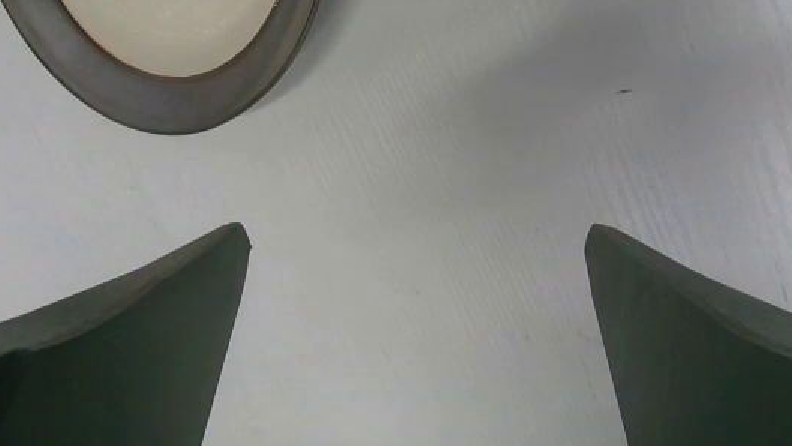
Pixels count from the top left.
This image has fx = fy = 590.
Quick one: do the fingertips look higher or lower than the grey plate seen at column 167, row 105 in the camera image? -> Lower.
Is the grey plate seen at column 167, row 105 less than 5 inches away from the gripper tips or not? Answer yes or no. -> No.
